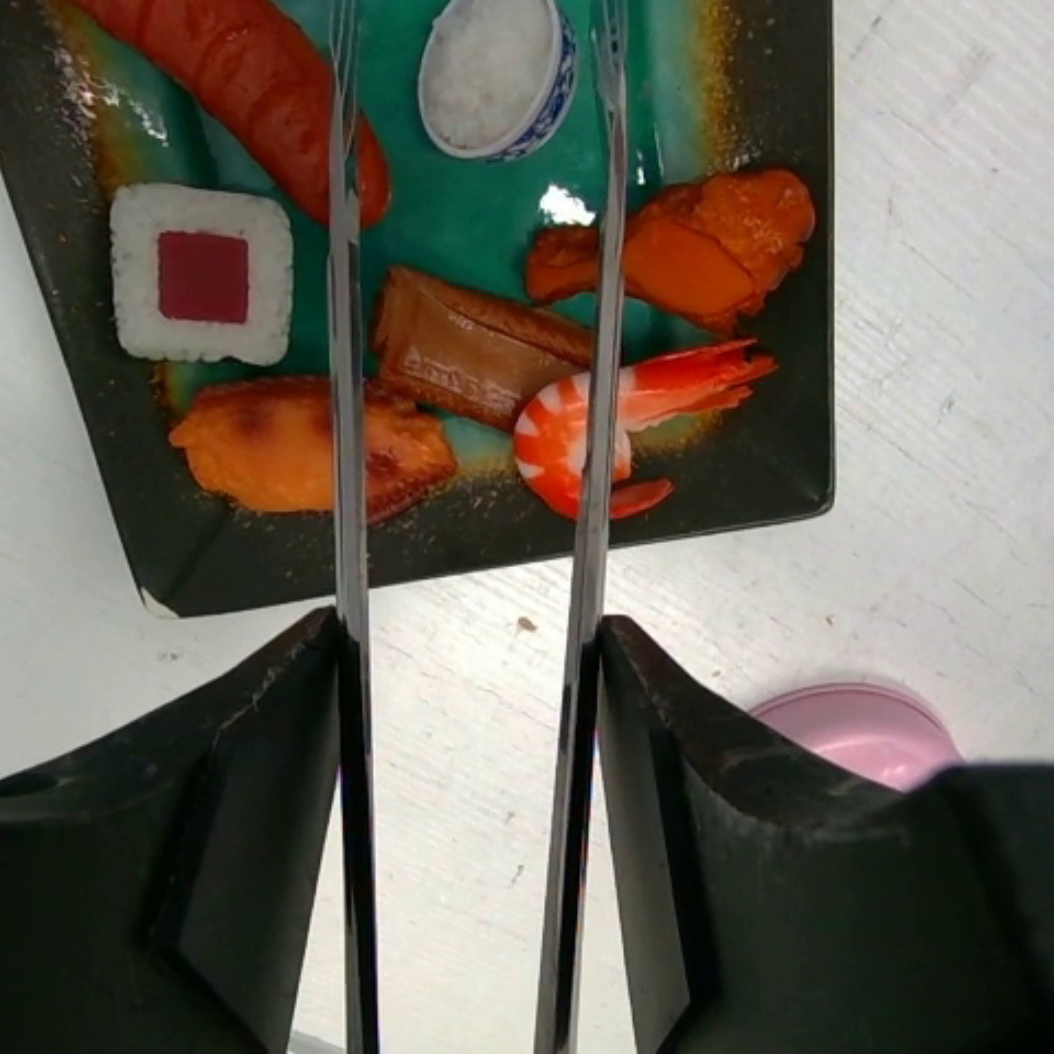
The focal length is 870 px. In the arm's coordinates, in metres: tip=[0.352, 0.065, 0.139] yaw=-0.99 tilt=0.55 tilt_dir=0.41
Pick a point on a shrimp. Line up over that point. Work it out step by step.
Shrimp: at (701, 378)
Going straight down, the gripper lands at: (448, 472)
Error right in the picture ≈ 0.067 m
Error up in the picture ≈ 0.028 m
Picture right, in the arm's axes = (cos(yaw), sin(yaw)) = (cos(-0.99), sin(-0.99)) = (0.549, -0.836)
Picture up, in the arm's axes = (-sin(yaw), cos(yaw)) = (0.836, 0.549)
Move = error right · picture right + error up · picture up = 0.067 · (0.549, -0.836) + 0.028 · (0.836, 0.549) = (0.060, -0.041) m
Goal = tip + move = (0.352, 0.065) + (0.060, -0.041) = (0.412, 0.024) m
Distance to move = √(0.060² + (-0.041)²) = 0.073 m
Lined up before the move (within 0.02 m)? 0.073 ≥ 0.02, so no
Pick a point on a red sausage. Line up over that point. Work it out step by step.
Red sausage: at (242, 55)
Going straight down, the gripper lands at: (448, 472)
Error right in the picture ≈ -0.045 m
Error up in the picture ≈ 0.103 m
Picture right, in the arm's axes = (cos(yaw), sin(yaw)) = (cos(-0.99), sin(-0.99)) = (0.549, -0.836)
Picture up, in the arm's axes = (-sin(yaw), cos(yaw)) = (0.836, 0.549)
Move = error right · picture right + error up · picture up = -0.045 · (0.549, -0.836) + 0.103 · (0.836, 0.549) = (0.061, 0.094) m
Goal = tip + move = (0.352, 0.065) + (0.061, 0.094) = (0.413, 0.159) m
Distance to move = √(0.061² + 0.094²) = 0.112 m
Lined up before the move (within 0.02 m)? 0.112 ≥ 0.02, so no
